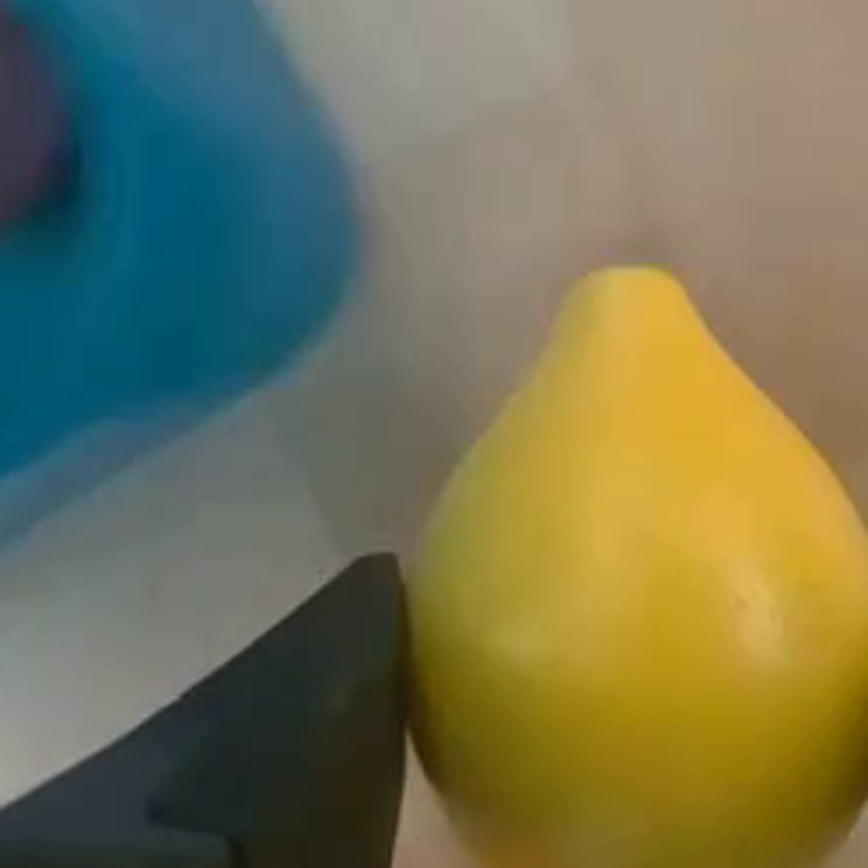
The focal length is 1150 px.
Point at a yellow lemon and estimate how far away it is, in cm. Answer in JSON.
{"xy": [645, 579], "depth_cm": 9.0}
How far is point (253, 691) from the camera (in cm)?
7.7
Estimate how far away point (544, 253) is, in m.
0.13
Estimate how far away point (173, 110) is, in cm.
13.2
